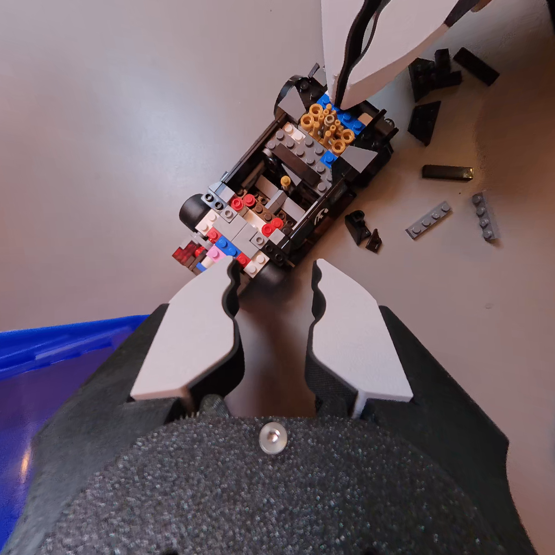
The estimated depth of the point at (342,373) from the camera is 6.6cm.
Between the point at (181,228) and the point at (370,174), the distance is 13.3cm.
The point at (250,247) and the point at (56,175) differ in depth, and the closer of them is the point at (250,247).
The point at (152,206) lies at roughly 17.0cm from the camera.
As for the point at (370,174) and the point at (181,228), the farther away is the point at (181,228).
Taking depth into account, the point at (56,175) and the point at (152,206) are 7.7cm apart.
Measured from the camera, the point at (454,386) is 6.4cm away.
From the point at (342,373) to the point at (454,386) it is 3.0cm.
